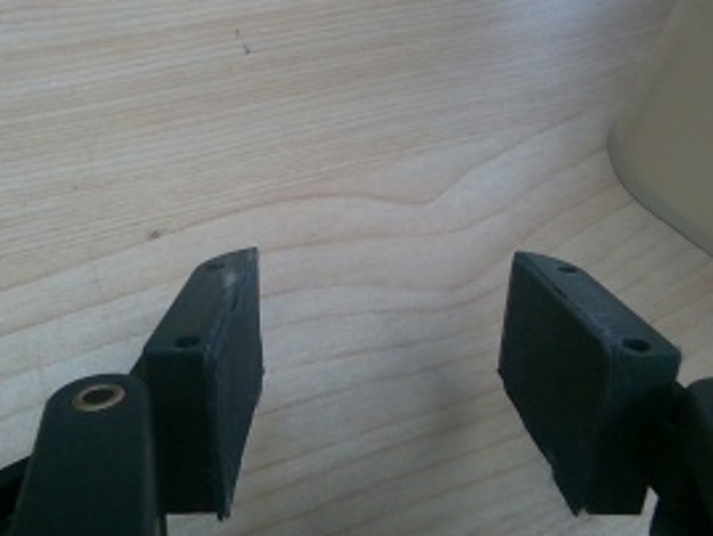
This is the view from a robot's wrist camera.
From where the picture was taken, the spot at (695,409) is about 6.7 centimetres away.
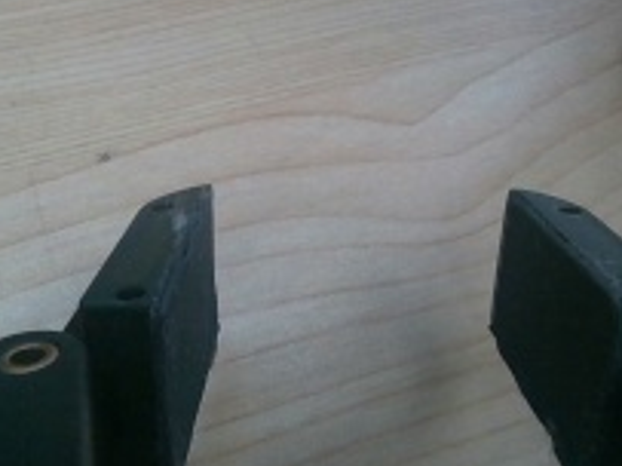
From where the picture was taken, the spot at (19,424) is about 5.8 centimetres away.
